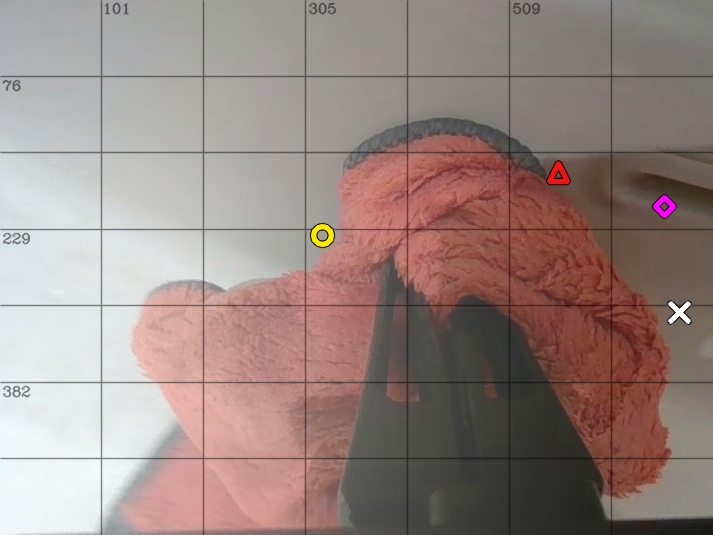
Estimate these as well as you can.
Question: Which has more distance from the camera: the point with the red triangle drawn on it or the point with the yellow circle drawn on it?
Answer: point with the yellow circle drawn on it

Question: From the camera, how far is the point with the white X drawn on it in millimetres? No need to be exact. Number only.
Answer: 168

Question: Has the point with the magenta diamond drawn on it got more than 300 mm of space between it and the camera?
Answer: no

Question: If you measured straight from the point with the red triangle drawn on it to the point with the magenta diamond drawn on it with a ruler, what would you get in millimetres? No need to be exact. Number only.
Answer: 35

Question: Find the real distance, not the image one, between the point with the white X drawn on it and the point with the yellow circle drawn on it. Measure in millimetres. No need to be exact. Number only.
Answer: 142

